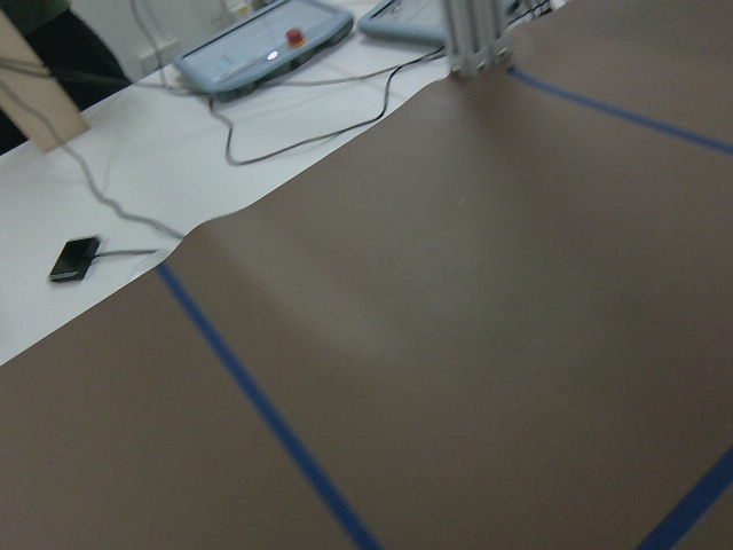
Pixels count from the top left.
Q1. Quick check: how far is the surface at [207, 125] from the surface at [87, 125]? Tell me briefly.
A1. About 23.3 centimeters, straight-line.

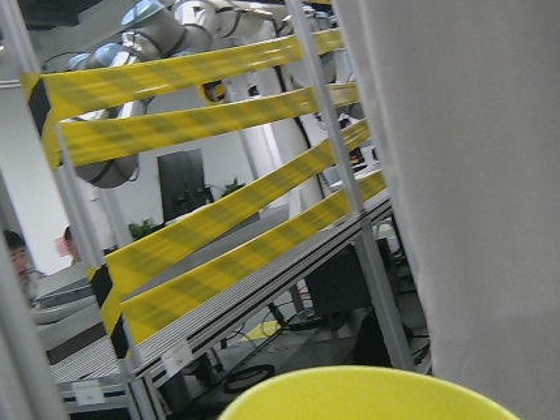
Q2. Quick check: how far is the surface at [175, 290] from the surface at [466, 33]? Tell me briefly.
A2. About 89.2 centimeters, straight-line.

